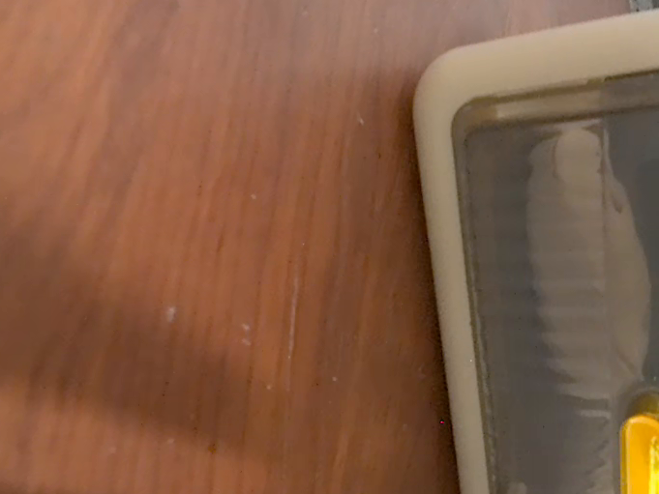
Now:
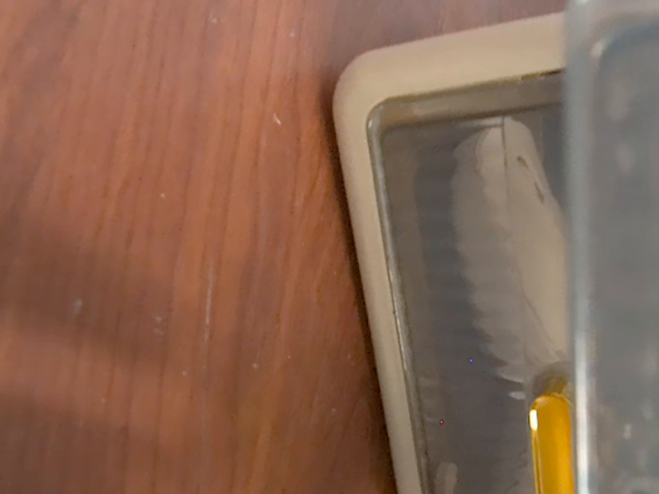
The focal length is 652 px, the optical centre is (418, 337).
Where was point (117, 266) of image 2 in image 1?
[209, 271]
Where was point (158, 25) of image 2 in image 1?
[252, 15]
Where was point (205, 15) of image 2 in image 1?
[296, 7]
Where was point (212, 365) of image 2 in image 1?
[295, 378]
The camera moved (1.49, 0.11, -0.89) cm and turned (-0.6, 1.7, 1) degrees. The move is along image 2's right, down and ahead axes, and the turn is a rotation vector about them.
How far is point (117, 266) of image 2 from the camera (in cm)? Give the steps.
In image 1: (209, 271)
Lens distortion: small
With the camera's turn undone = (209, 271) rotated by (0.6, -1.7, -1) degrees = (186, 267)
Shift in x = 186 - 117 = 69 px
Pixels from centre = 186 - 418 = -232 px
Depth = (focal length * move right - pixels from centre * move ahead) / shift = (652 * 1.49 - (-232) * (-0.89)) / 69 = (971.48 - 206.48) / 69 = 765 / 69 = 11.1 cm
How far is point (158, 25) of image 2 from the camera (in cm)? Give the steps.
In image 1: (252, 15)
Lens distortion: small, but non-square pixels can throw off triangulation
Depth by eye: about 12.0 cm
